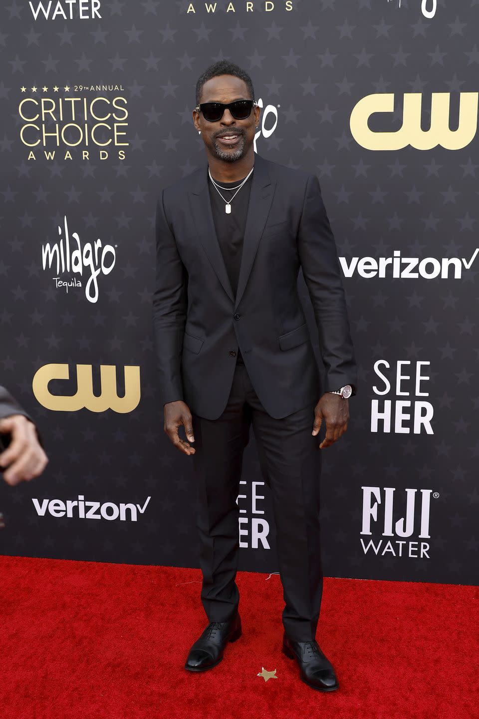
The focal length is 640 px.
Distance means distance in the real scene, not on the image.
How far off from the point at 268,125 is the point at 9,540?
221 centimetres

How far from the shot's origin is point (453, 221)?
2488 mm

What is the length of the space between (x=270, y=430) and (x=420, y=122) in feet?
4.32

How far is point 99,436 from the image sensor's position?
2895 millimetres

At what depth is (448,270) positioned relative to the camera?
2.53 m

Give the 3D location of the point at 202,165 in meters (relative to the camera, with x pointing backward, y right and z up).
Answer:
(-2.59, -0.15, 0.78)

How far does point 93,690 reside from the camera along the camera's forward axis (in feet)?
6.98

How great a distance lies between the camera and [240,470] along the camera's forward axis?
2.30 m

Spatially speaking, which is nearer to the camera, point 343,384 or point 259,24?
point 343,384

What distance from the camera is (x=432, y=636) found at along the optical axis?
238 centimetres

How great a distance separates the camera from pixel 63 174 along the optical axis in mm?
2707

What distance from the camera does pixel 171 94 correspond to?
256cm

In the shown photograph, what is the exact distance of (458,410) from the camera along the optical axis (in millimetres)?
2623

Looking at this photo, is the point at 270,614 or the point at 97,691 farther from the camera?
the point at 270,614

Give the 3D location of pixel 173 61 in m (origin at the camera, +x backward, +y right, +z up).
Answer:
(-2.53, -0.26, 1.17)

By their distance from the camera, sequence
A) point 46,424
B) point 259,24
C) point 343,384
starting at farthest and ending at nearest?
point 46,424, point 259,24, point 343,384

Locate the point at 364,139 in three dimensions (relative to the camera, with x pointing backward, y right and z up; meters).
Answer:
(-2.48, 0.49, 0.85)

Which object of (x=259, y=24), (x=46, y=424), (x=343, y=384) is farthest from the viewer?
(x=46, y=424)

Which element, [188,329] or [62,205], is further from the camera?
[62,205]

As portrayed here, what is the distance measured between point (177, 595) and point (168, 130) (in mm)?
1925

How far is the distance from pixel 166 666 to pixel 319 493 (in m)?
0.81

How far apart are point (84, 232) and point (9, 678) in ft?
5.65

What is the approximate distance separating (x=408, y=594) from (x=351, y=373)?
1197 millimetres
